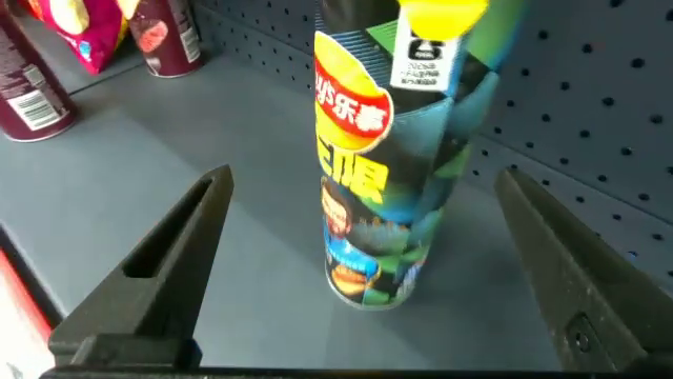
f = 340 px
The can at (x=384, y=200) and point (x=238, y=138): which of them is farther from the lens?
A. the can at (x=384, y=200) B. point (x=238, y=138)
B.
what's the real distance point (x=244, y=76) to the can at (x=384, y=200)
A. 13.7 inches B. 6.8 inches C. 27.4 inches D. 3.4 inches
A.
Estimate the camera's range to point (x=655, y=159).
A. 1.9 inches B. 4.0 inches C. 8.6 inches D. 18.3 inches
C.
Report the depth value at point (x=455, y=112).
A. 2.6 inches B. 1.8 inches C. 1.3 inches D. 3.8 inches
D.
How much distance separates the camera from point (x=619, y=38)?
A. 1.7 inches B. 3.7 inches C. 7.9 inches D. 0.8 inches
C.
What is the distance between the camera and point (x=461, y=351)?
A. 15.8 inches B. 8.6 inches
B.
Depth comparison between point (x=244, y=76) and point (x=31, y=348): which is farther?
A. point (x=244, y=76) B. point (x=31, y=348)
A.
What's the distance between point (x=31, y=348) and point (x=655, y=159)?
A. 23.0 inches B. 16.2 inches
B.
